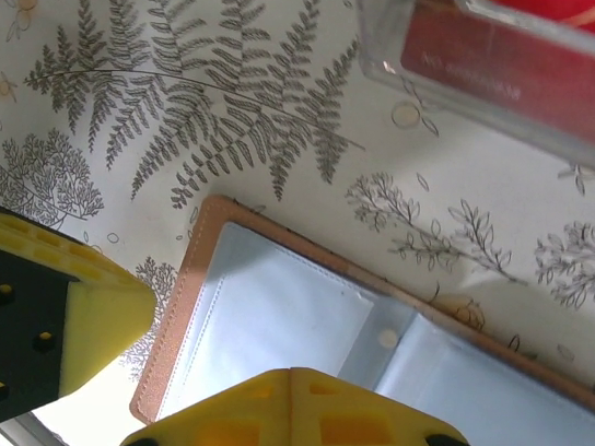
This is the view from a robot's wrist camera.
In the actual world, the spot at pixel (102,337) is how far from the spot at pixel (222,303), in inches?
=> 1.7
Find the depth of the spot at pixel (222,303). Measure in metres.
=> 0.155
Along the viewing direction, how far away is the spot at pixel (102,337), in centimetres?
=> 12.8
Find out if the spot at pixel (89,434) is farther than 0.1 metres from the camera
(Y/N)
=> Y
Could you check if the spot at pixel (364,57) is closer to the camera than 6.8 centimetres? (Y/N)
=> N
